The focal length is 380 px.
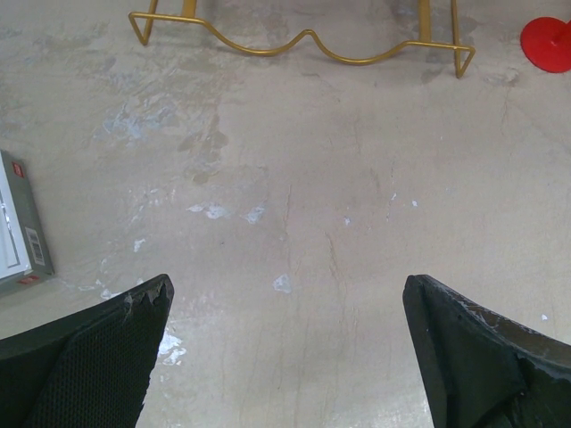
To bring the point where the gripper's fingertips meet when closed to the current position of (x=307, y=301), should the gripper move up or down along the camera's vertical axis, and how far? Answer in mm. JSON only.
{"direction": "down", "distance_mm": 53}

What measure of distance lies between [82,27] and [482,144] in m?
0.435

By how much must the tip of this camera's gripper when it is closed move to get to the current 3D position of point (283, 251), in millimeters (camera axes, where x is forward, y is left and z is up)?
(208, 6, -8)

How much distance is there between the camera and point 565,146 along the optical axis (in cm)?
39.6

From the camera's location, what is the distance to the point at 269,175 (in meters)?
0.375

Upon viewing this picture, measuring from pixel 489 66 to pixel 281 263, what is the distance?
32.6 centimetres

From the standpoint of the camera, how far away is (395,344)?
0.337 m

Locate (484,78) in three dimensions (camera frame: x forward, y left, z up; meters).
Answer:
(0.415, -0.225, 0.153)

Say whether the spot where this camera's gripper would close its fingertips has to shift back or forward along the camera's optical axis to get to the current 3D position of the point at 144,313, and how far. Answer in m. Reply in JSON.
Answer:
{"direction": "back", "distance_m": 0.022}

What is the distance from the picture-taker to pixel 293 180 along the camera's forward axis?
1.228 feet

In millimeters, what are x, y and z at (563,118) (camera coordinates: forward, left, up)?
(406, -314, 109)

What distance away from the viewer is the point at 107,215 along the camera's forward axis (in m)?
0.359

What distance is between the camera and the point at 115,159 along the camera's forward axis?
373 mm

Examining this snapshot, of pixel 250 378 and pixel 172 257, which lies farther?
pixel 172 257

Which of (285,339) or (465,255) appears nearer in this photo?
(285,339)

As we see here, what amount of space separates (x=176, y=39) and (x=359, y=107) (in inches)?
8.05

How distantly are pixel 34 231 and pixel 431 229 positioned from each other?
14.03 inches

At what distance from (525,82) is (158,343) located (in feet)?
1.534

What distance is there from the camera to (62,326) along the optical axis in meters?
0.097

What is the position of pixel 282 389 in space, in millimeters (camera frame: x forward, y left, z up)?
(324, 2, -149)

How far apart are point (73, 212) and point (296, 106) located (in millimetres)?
232

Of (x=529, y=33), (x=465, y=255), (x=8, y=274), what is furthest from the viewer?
(x=529, y=33)

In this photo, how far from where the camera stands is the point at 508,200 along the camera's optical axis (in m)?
0.377

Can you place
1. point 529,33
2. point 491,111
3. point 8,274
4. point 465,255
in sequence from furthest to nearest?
point 529,33 → point 491,111 → point 465,255 → point 8,274

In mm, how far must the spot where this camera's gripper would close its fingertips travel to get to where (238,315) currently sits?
206

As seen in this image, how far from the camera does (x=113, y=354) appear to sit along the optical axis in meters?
0.108

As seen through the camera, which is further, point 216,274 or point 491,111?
point 491,111
